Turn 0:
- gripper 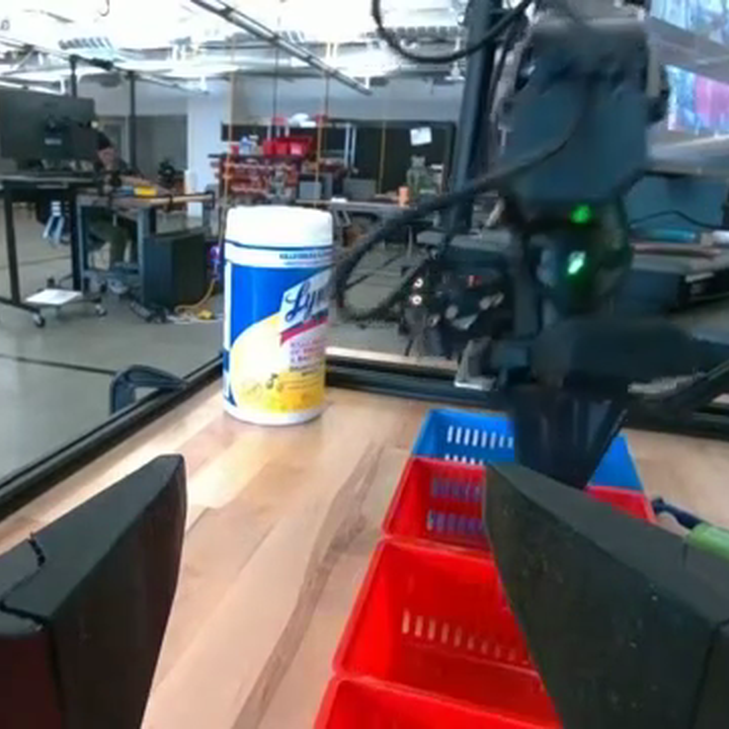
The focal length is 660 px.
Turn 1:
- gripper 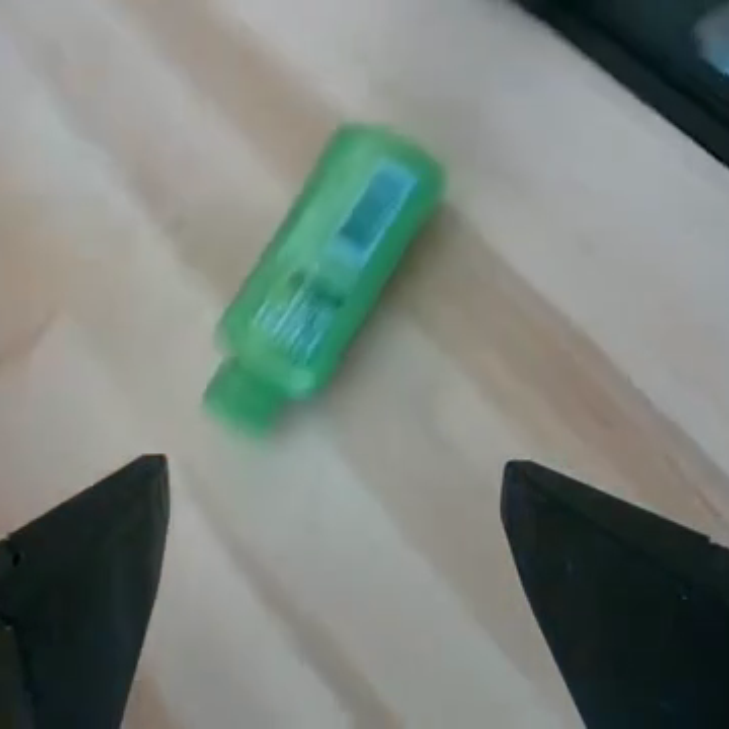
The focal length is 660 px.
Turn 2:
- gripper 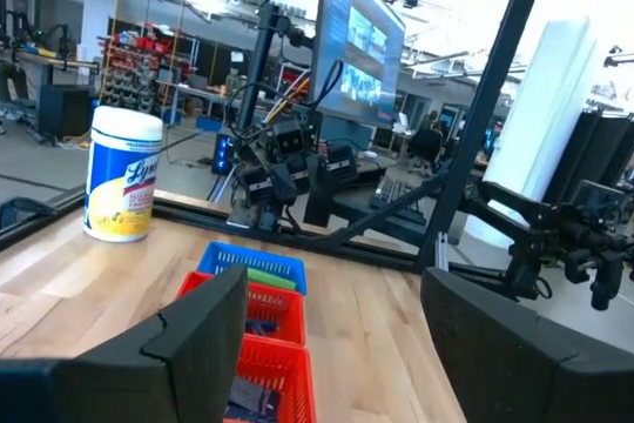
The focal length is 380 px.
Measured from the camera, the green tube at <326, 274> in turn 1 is 195 mm away.
